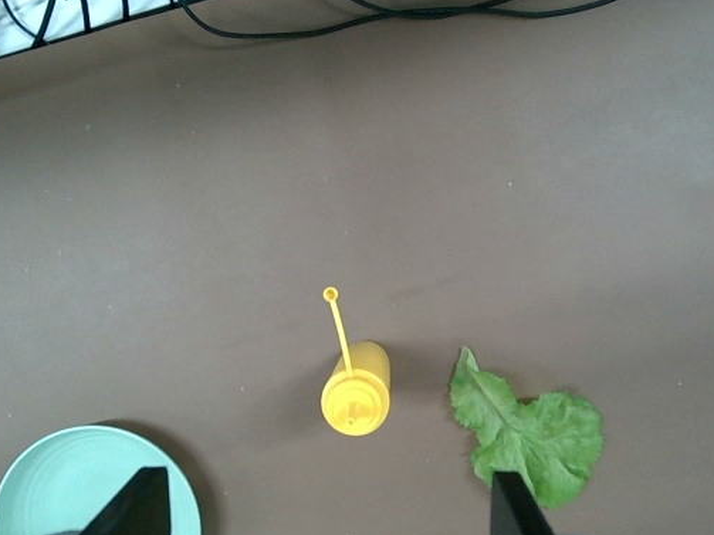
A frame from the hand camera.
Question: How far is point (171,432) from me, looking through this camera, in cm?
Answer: 52.9 centimeters.

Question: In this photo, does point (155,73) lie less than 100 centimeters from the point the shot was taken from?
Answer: Yes.

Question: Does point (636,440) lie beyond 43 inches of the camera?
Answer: No.

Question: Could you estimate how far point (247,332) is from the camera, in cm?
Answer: 52.4 centimeters.

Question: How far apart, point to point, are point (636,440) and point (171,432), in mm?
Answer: 442 millimeters.

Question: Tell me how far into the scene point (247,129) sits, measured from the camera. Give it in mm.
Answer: 523 millimeters.

